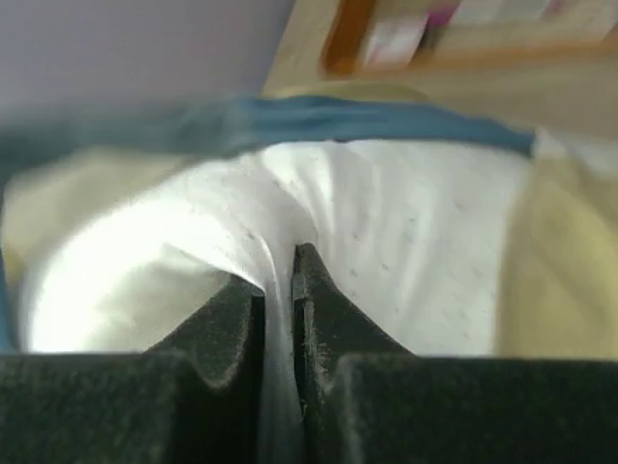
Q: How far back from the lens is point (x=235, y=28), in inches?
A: 30.3 inches
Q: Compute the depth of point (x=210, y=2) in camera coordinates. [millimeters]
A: 739 millimeters
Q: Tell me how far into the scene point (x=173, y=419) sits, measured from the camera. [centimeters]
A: 3.4 centimeters
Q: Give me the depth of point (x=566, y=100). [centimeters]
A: 42.2 centimeters
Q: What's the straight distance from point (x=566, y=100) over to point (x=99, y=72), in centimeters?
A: 52.5 centimeters
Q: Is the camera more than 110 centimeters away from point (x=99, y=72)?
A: no
